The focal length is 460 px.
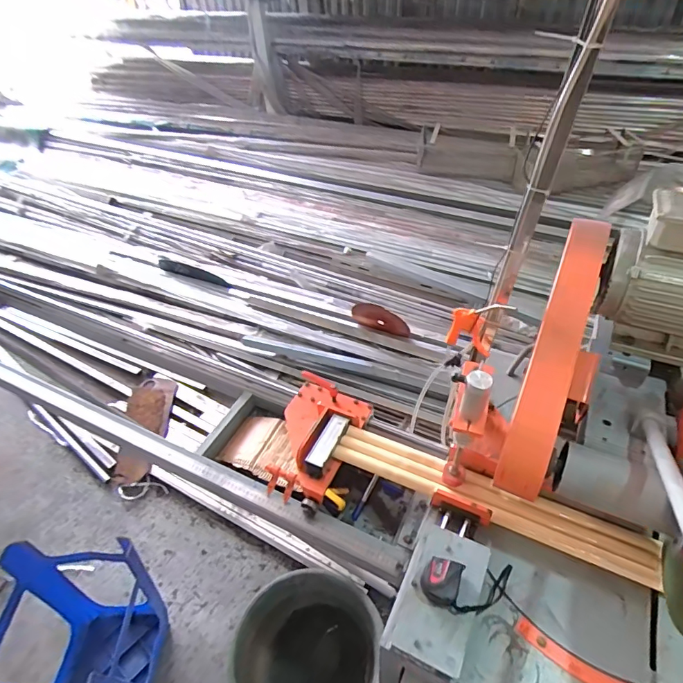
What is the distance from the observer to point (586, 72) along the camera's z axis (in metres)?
0.578

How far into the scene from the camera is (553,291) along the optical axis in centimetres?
78.7

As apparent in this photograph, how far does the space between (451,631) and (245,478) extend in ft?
1.721

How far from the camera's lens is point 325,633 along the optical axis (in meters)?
1.343

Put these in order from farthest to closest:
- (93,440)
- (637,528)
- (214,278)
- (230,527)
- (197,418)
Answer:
(214,278)
(197,418)
(93,440)
(230,527)
(637,528)

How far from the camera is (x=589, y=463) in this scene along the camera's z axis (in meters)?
0.677

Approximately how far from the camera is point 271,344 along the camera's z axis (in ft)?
6.645

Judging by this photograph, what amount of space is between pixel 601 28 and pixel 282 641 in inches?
60.76

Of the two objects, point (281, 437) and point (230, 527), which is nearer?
point (281, 437)

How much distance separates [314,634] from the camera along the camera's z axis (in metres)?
1.344

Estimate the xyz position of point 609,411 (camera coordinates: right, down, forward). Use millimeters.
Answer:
(447, 117, 767)

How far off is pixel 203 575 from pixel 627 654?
1.234m

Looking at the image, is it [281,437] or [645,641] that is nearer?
[645,641]

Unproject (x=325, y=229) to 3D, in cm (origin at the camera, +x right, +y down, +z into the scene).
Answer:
(-9.4, -67.5, 277.5)

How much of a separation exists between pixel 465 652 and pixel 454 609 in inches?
2.22

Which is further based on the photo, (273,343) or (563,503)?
(273,343)

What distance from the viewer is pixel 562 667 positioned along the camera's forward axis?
2.247ft

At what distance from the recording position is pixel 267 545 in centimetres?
155.4

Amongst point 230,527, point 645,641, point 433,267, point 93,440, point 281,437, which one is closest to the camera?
point 645,641

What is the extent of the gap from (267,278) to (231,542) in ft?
4.930

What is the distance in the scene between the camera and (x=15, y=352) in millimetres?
1846

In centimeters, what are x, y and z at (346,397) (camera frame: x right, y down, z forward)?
(1.2, 12.9, 106.9)

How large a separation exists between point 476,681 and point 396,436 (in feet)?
1.599
